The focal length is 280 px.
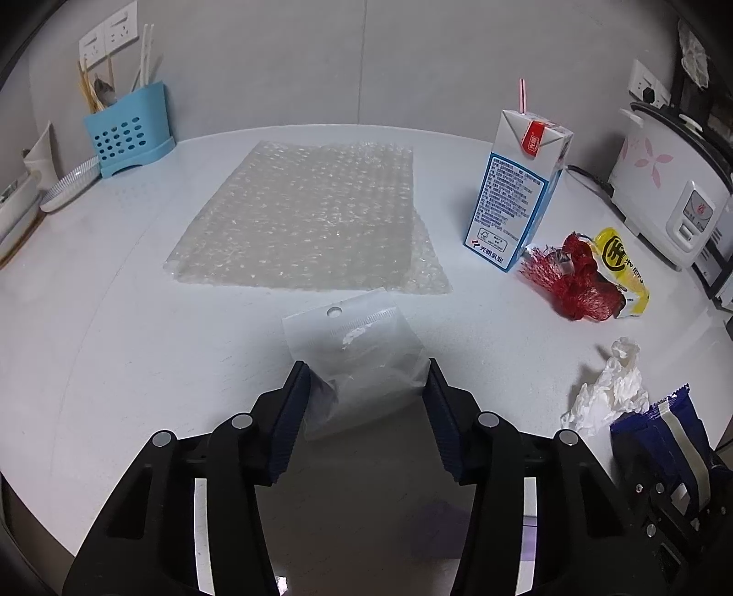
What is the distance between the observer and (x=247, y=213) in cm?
21.5

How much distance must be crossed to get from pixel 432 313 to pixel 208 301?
136 millimetres

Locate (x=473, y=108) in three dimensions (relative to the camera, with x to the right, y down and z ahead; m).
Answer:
(0.176, -0.309, 0.351)

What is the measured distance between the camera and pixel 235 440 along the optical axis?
0.211 ft

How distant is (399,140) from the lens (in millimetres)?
344

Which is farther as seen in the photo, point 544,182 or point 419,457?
point 544,182

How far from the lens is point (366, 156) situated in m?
0.298

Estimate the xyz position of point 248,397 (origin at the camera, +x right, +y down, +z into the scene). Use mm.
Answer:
(-55, 46, 121)

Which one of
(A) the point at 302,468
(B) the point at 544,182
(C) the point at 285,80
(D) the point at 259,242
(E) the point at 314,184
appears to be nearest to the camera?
(A) the point at 302,468

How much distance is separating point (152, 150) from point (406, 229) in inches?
16.72

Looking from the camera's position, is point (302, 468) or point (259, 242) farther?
point (259, 242)

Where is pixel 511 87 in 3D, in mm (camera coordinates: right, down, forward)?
(239, -344, 309)

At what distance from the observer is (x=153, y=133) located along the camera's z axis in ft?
0.955

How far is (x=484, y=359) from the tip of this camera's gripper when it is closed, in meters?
0.067

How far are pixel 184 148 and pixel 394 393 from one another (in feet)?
1.566

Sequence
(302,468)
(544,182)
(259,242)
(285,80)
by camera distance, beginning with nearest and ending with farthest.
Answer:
(302,468) → (544,182) → (259,242) → (285,80)

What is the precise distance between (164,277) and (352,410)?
162 mm

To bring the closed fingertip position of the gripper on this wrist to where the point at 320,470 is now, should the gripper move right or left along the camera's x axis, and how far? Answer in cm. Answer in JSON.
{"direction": "left", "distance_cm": 1.8}

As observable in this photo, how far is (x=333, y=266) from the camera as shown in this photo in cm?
17.9

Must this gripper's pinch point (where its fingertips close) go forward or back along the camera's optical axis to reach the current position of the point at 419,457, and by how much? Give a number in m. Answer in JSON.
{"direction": "back", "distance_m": 0.022}

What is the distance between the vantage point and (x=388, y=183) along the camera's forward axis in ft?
0.841

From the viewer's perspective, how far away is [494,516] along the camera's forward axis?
0.040 m

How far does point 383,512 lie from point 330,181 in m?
0.261

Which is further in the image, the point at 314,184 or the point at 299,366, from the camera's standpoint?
the point at 314,184

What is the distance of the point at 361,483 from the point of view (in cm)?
10.0

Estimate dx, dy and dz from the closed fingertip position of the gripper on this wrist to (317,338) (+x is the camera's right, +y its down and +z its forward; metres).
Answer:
(-0.022, -0.017, 0.007)

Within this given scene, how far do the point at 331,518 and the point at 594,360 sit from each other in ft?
0.606
